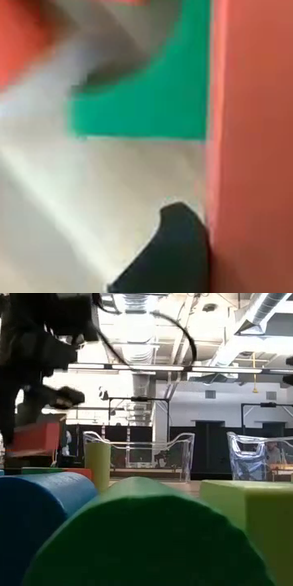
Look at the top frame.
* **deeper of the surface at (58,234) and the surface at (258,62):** the surface at (58,234)
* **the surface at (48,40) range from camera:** 0.14 metres
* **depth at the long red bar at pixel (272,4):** 0.08 metres
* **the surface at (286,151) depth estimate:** 0.09 metres
